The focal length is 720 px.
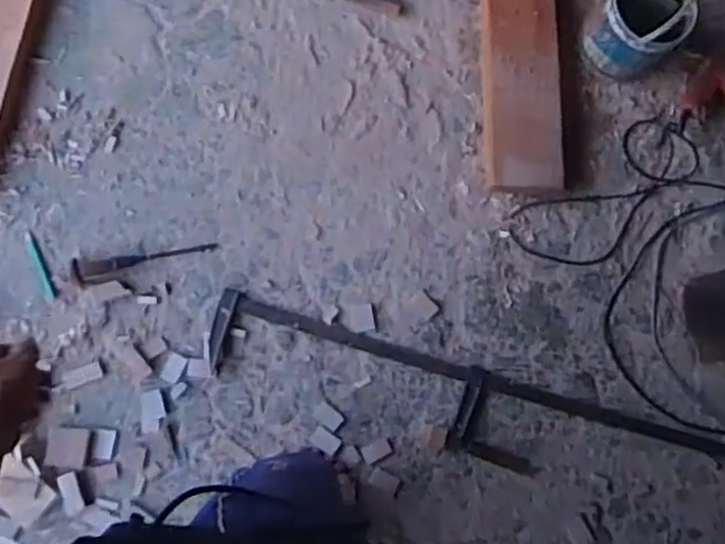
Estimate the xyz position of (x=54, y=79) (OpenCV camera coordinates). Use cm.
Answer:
(-62.1, -38.8, 145.3)

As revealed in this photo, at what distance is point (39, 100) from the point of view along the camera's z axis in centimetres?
144.1

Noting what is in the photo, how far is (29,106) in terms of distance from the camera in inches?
56.62

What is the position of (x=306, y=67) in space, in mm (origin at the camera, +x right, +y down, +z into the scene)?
(-120, -438, 1538)

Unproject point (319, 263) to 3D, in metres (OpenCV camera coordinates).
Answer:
(-0.088, -0.018, 1.484)

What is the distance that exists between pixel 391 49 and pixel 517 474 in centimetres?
93.3

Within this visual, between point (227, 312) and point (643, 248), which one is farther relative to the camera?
point (643, 248)

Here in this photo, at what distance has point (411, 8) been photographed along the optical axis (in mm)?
1582

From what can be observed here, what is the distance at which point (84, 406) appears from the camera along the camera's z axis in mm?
1380

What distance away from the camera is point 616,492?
4.918ft

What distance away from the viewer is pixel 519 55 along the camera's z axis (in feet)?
4.972

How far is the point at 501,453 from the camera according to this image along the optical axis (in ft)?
4.851

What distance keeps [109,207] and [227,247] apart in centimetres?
24.6

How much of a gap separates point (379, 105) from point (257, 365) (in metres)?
0.604

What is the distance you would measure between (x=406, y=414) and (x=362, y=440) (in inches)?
4.04

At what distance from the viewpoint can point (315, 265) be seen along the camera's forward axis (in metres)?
1.483

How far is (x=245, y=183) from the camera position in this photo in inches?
58.36

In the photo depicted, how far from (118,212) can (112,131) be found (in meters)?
0.166

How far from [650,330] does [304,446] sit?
0.773 metres
